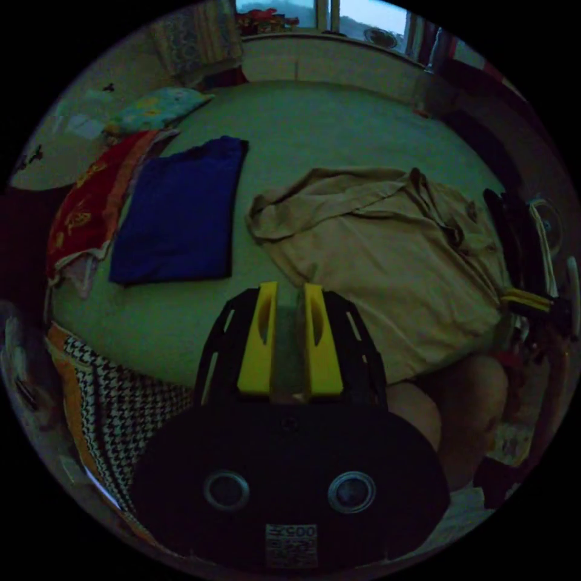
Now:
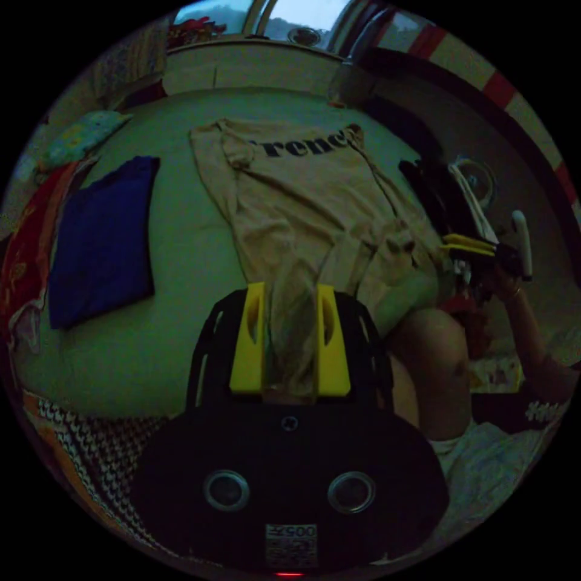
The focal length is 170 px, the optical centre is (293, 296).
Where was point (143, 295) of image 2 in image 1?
[218, 276]
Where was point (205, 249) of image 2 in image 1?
[290, 245]
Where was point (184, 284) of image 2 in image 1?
[262, 275]
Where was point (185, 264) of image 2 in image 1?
[267, 255]
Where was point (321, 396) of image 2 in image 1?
on the gripper
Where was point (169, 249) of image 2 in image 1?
[252, 236]
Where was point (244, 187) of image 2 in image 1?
[337, 190]
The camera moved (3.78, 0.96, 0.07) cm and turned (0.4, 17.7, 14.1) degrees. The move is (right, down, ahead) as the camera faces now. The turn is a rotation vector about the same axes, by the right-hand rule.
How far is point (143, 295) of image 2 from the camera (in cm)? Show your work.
In image 1: (218, 276)
Lens distortion: too large to triangulate
Estimated depth ≈ 20.1 cm
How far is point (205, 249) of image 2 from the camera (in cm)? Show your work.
In image 1: (290, 245)
Lens distortion: too large to triangulate
Estimated depth ≈ 24.6 cm
